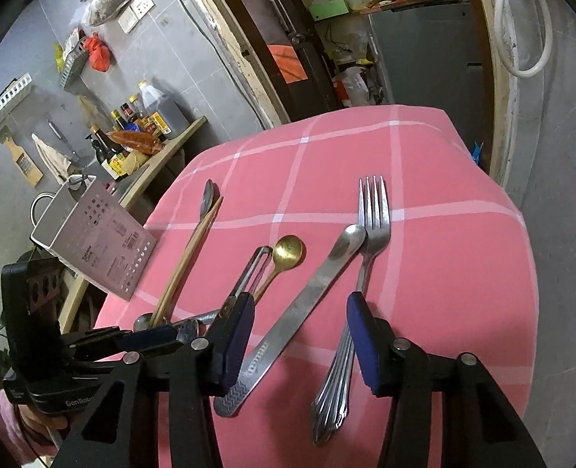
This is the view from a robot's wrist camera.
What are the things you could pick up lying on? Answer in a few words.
A pink cloth with pale stripes

I need to know which is nearer the camera, the perforated metal holder @ (x=98, y=240) or the spot @ (x=296, y=314).
Looks like the spot @ (x=296, y=314).

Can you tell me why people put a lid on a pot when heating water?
A lid traps heat and steam, so the water boils faster.

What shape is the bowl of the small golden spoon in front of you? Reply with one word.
Oval

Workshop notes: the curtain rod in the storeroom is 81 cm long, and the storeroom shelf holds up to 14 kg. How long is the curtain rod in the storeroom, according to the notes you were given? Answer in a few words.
81 cm long

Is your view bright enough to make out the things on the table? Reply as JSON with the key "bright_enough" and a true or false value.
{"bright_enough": true}

Estimate how far from the lens the point at (x=117, y=281) is.
About 9.9 inches from the camera.

